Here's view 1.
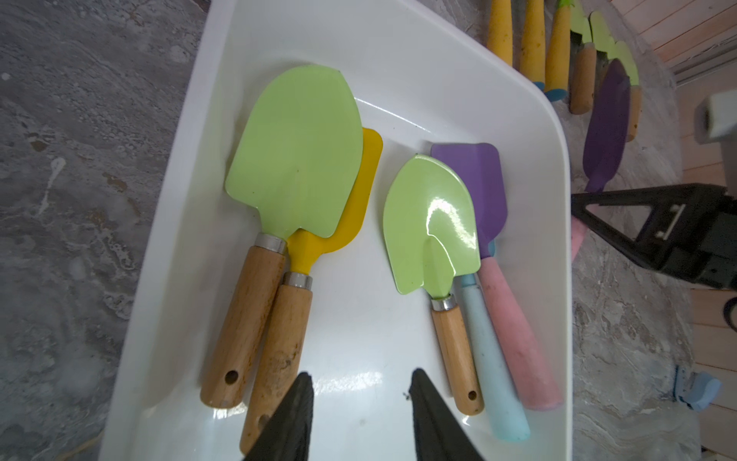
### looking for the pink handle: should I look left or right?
right

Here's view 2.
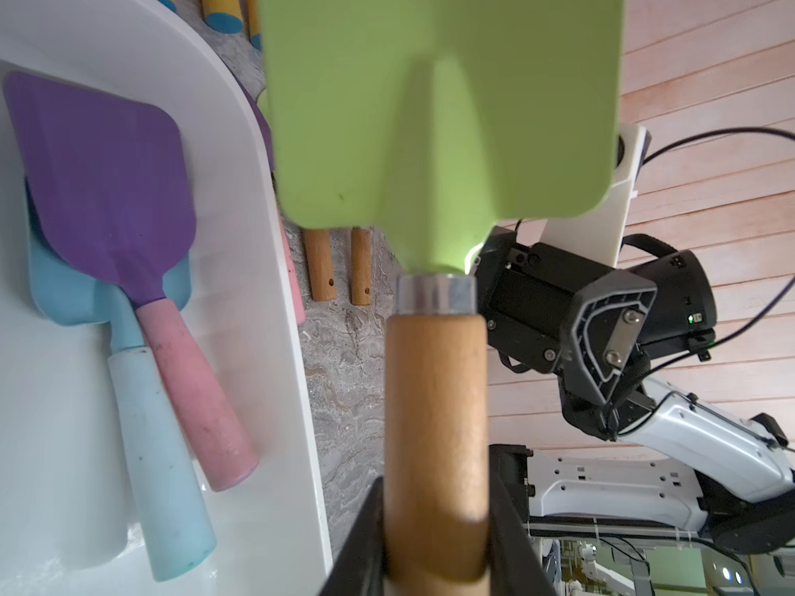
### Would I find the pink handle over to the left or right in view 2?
left

